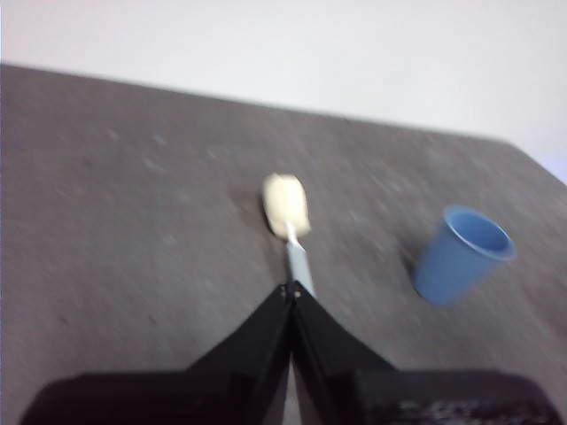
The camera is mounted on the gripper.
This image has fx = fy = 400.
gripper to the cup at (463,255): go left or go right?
right
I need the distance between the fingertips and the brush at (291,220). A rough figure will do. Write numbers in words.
thirty-seven centimetres
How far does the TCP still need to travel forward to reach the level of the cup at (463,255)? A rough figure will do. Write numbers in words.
twenty-nine centimetres
